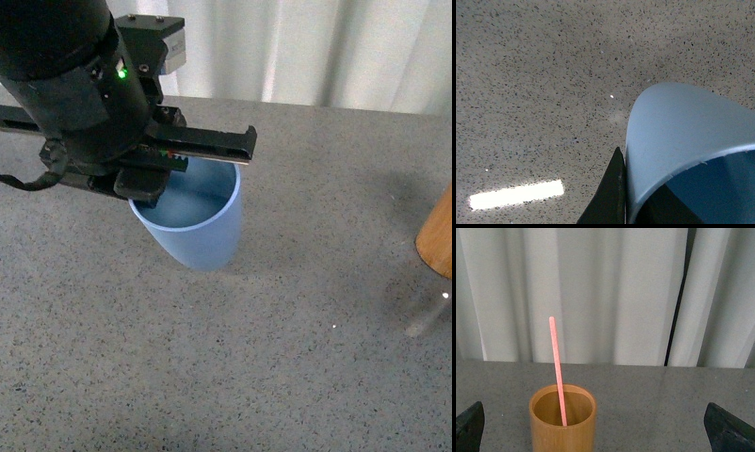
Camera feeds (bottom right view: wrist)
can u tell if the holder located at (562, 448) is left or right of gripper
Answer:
left
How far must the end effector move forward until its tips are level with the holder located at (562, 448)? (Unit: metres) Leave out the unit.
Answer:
0.132
